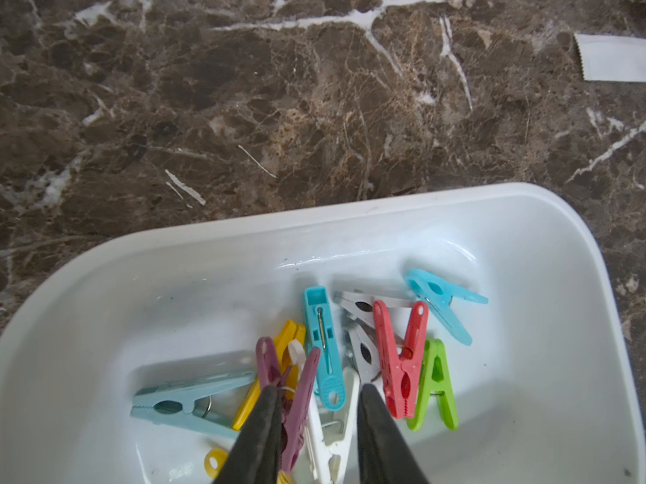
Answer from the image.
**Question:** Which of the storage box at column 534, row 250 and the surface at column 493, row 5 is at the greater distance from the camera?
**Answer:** surface at column 493, row 5

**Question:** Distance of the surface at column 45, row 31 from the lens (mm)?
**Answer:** 144

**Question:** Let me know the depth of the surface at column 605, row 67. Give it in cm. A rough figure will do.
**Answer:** 26

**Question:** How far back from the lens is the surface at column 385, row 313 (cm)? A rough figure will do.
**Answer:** 15

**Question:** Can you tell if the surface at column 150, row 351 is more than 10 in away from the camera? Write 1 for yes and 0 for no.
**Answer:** 0

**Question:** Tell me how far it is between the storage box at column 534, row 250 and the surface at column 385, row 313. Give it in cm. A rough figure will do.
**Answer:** 9

